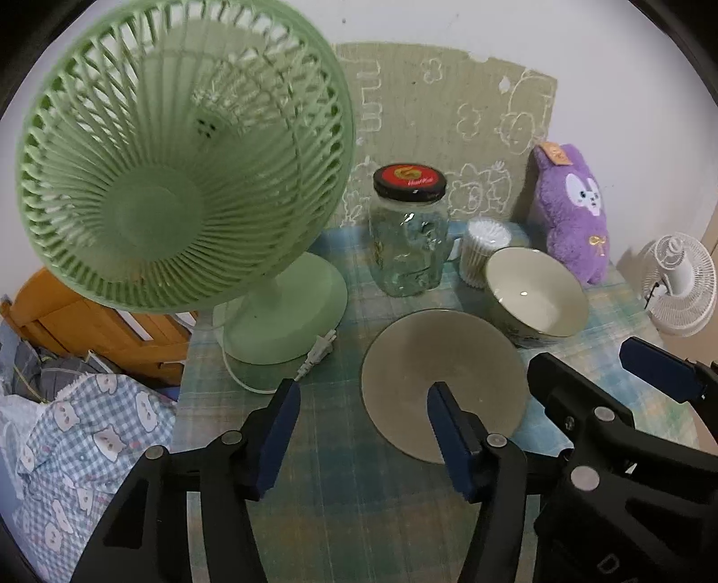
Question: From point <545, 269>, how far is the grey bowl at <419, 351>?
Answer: Approx. 18.9 centimeters.

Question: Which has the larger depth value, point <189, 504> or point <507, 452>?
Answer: Point <189, 504>.

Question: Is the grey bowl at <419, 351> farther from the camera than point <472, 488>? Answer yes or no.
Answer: Yes.

